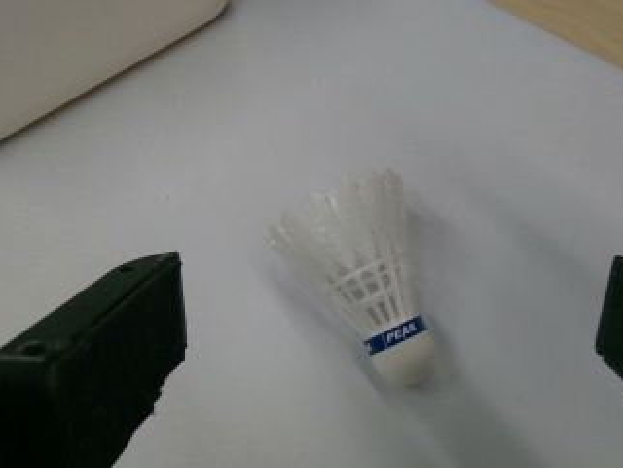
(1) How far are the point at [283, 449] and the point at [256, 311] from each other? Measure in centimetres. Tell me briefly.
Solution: Between the point at [283, 449] and the point at [256, 311], the distance is 6.1 centimetres.
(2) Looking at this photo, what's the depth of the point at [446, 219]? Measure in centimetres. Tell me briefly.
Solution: Measured from the camera, the point at [446, 219] is 20.2 centimetres away.
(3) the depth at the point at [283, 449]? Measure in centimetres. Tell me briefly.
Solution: The z-distance from the camera to the point at [283, 449] is 17.1 centimetres.
